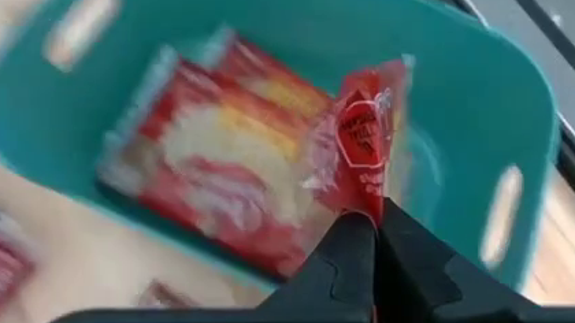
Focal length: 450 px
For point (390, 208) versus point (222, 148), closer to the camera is point (390, 208).
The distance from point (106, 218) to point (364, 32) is 0.216 metres.
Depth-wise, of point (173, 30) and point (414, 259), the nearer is point (414, 259).
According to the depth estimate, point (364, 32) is 0.284 metres from the camera.
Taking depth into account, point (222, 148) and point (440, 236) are 0.168 metres apart.
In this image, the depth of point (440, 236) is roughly 0.317 metres.
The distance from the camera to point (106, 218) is 0.318 metres.
